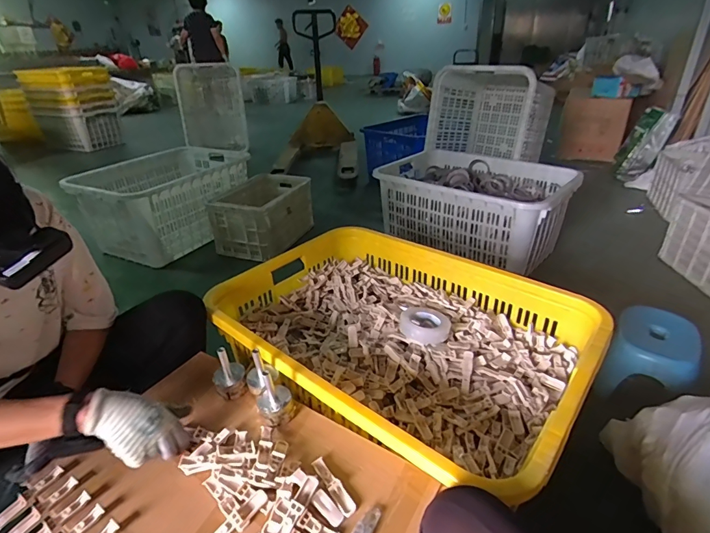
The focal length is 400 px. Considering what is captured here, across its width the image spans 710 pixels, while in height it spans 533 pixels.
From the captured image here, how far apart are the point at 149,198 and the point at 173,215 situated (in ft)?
0.635

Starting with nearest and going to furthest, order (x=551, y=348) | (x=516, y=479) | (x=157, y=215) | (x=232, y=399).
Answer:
(x=516, y=479) < (x=232, y=399) < (x=551, y=348) < (x=157, y=215)

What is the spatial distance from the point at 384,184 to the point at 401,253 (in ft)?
3.186

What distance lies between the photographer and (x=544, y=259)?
7.279 feet

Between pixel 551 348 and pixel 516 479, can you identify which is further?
pixel 551 348

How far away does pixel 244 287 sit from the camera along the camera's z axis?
3.564 feet

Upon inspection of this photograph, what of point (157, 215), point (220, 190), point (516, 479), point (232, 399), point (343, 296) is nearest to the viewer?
point (516, 479)

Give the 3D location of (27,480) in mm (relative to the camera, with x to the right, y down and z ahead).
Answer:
(-524, 342, 645)

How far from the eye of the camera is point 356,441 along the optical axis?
2.255 feet

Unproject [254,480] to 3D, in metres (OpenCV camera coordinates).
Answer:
(-0.153, 0.326, 0.615)

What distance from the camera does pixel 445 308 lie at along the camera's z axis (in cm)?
112.7

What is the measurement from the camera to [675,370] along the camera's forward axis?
122.9cm

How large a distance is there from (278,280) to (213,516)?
660 millimetres

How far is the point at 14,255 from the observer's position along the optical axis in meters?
0.549

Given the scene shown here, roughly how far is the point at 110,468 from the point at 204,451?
15.1 cm

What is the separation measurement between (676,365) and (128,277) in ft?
7.140

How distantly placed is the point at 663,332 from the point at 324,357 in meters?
1.165

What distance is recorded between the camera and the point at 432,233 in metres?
2.084

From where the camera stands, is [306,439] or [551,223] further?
[551,223]

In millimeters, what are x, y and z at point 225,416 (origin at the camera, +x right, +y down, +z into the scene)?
(-244, 282, 755)

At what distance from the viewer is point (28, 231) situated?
57.5 cm

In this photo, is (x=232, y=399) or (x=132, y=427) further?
(x=232, y=399)

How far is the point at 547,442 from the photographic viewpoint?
2.046 feet
